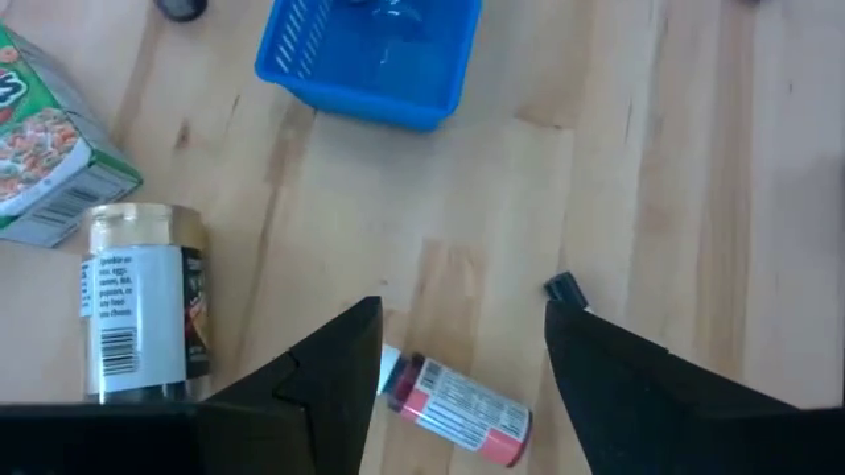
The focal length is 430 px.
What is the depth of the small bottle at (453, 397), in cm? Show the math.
Actual span ≈ 3.3 cm
Opposite edges: (435, 433), (464, 377)
Apparent span = √((464 - 435)² + (433 - 377)²) = 63 px
Depth = focal length × actual span / apparent span = 430 × 3.3 / 63 = 22.5 cm
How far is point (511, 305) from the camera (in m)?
0.27
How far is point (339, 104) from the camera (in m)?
0.25
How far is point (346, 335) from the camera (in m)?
0.08
